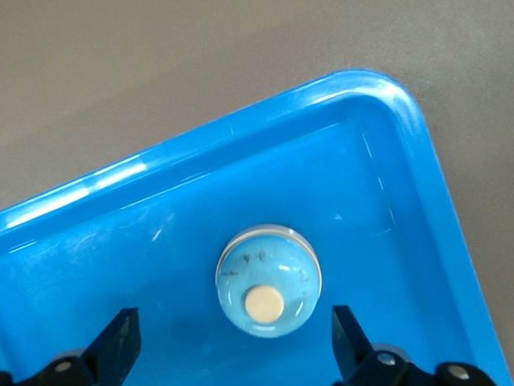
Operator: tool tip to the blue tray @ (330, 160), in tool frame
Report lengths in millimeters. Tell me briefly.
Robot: 55 mm to the right, 75 mm up and 45 mm forward.
